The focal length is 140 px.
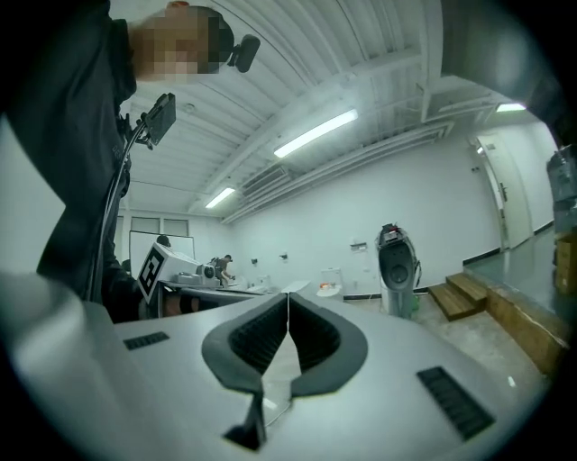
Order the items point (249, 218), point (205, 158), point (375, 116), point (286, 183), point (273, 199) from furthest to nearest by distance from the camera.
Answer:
point (249, 218) → point (273, 199) → point (286, 183) → point (205, 158) → point (375, 116)

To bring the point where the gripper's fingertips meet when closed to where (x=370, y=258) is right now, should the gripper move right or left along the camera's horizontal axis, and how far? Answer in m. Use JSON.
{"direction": "right", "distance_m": 1.542}

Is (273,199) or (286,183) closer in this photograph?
(286,183)

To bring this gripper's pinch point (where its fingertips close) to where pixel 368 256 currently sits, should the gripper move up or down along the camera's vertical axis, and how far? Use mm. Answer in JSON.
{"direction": "down", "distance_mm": 434}

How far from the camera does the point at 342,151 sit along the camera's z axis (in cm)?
243.1

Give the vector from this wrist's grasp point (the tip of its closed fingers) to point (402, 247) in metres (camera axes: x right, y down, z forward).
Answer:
(1.147, 0.119, 1.003)

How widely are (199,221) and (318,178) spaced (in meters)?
3.799

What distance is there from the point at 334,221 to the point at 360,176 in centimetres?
102.7

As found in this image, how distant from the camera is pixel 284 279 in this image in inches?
133.12

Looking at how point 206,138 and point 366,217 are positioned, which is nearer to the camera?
point 206,138

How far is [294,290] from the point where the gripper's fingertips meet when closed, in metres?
2.524

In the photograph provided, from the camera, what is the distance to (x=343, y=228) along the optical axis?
8.488 ft

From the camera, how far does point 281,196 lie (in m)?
3.459

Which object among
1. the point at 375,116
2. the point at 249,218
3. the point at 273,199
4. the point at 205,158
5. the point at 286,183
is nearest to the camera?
the point at 375,116

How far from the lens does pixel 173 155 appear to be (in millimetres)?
1723

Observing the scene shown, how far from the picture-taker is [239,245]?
14.953 feet

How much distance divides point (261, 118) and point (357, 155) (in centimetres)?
168.6

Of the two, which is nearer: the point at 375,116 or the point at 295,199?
the point at 375,116

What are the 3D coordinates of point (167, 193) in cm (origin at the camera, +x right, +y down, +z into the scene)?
(-286.6, -87.8, 259.4)

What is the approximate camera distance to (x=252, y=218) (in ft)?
13.734

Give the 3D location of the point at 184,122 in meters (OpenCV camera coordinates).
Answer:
(-1.359, -1.419, 1.271)

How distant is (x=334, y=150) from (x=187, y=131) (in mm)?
2536

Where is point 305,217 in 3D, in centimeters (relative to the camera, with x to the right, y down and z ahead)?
(41.5, -28.3, 310.9)

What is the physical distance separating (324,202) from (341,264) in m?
1.343

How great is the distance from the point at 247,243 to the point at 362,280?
339.7 cm

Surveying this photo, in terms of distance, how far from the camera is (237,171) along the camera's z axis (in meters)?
2.604

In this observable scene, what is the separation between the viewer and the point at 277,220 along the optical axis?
361.0 cm
